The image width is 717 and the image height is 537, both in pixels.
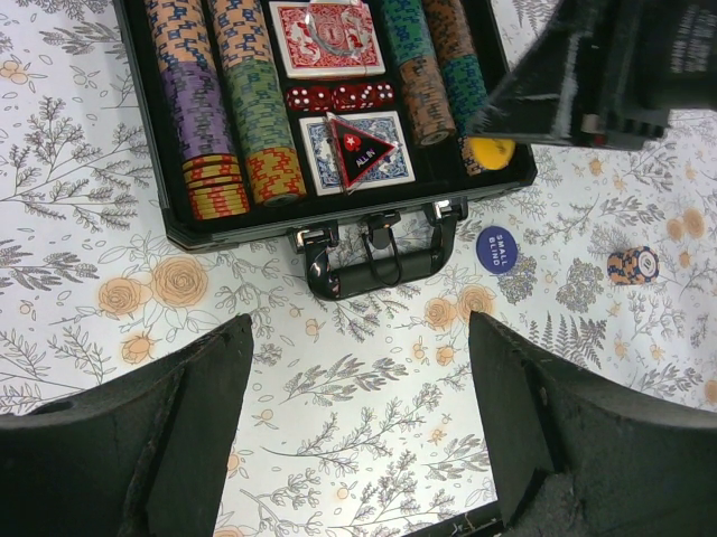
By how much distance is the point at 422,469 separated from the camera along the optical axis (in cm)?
37.8

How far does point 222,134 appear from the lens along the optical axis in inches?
12.17

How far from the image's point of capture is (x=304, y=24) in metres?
0.36

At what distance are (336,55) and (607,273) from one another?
0.37 m

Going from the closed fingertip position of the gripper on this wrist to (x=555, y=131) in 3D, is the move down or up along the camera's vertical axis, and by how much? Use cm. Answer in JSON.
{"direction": "up", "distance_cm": 9.7}

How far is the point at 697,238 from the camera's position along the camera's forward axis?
55.7 cm

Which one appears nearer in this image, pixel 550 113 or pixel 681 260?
pixel 550 113

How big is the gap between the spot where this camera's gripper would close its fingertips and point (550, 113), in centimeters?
18.7

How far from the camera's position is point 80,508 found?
6.3cm

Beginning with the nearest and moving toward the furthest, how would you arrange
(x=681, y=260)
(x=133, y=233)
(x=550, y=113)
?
(x=550, y=113)
(x=133, y=233)
(x=681, y=260)

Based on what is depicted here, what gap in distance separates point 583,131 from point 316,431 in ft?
0.92

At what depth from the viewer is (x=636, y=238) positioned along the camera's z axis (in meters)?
0.52

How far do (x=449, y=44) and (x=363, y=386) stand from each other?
31.5 centimetres

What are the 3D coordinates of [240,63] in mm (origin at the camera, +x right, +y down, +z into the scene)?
(-91, -151, 319)

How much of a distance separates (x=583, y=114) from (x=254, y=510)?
0.34 meters

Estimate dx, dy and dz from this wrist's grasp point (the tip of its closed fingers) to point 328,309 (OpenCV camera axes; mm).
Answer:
(-28, 13, 217)

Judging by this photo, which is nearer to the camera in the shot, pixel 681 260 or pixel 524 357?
pixel 524 357

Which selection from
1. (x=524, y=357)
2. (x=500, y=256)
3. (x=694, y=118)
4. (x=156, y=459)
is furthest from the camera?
(x=694, y=118)

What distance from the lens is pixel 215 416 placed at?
11.1 cm

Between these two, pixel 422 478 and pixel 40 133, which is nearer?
pixel 40 133

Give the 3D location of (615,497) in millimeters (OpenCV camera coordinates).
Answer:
(37, 34, 64)

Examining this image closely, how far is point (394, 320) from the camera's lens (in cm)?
38.7

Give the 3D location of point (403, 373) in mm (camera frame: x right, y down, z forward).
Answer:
(34, 90, 383)

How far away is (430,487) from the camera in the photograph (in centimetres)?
37.8

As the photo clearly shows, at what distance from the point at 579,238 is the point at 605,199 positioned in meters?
0.07

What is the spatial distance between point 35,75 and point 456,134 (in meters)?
0.33

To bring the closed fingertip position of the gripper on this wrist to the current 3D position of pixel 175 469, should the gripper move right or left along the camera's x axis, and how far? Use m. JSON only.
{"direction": "left", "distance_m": 0.037}
